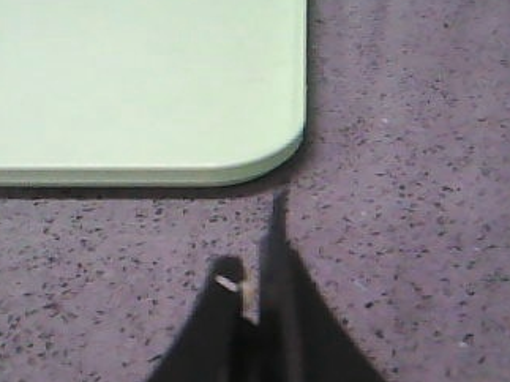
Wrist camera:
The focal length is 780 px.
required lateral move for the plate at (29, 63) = left
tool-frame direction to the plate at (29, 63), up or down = down
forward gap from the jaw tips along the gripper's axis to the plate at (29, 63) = 10.3 in
